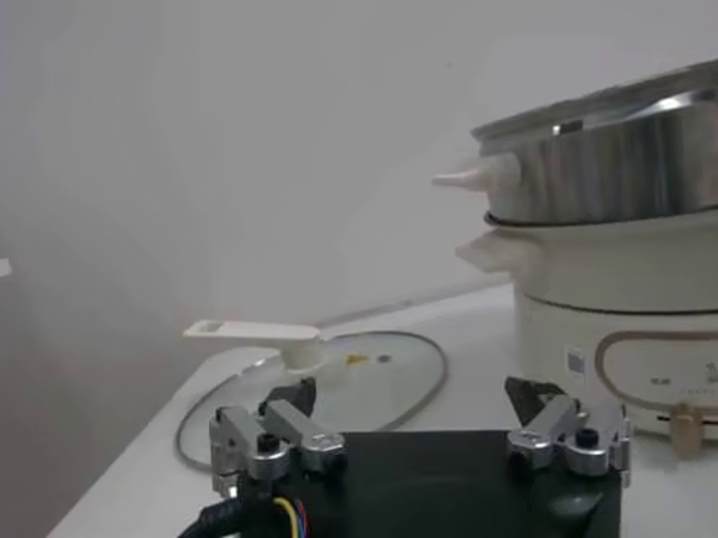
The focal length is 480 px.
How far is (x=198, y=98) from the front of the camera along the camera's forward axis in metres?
0.691

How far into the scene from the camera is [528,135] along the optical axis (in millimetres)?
297

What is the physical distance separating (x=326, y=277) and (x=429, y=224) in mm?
174

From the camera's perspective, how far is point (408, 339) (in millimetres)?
582

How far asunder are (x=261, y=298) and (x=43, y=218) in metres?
0.341

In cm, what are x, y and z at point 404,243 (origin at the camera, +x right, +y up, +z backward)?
(6.9, 3.8, -72.3)

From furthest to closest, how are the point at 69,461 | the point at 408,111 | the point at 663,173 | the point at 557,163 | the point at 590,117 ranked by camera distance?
the point at 69,461 > the point at 408,111 > the point at 557,163 > the point at 590,117 > the point at 663,173

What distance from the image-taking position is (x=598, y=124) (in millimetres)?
257

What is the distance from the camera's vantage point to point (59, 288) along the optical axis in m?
0.760

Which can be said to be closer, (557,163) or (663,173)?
(663,173)

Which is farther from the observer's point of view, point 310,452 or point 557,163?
point 557,163

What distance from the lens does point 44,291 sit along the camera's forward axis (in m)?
0.762

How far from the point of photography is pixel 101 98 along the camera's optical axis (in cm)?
69.7

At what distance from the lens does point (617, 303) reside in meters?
0.279

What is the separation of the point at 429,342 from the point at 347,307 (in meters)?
0.220

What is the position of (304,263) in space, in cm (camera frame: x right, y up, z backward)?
(-8.1, 0.7, -73.7)

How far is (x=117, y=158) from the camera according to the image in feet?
2.342

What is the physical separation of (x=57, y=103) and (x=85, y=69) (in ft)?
0.208

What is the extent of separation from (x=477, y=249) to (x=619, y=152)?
127mm

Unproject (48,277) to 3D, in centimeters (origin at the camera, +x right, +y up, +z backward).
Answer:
(-47.2, -1.3, -75.7)

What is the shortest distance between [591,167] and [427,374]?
272mm

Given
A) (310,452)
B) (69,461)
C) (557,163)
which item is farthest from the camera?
(69,461)

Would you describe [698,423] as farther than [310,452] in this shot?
Yes
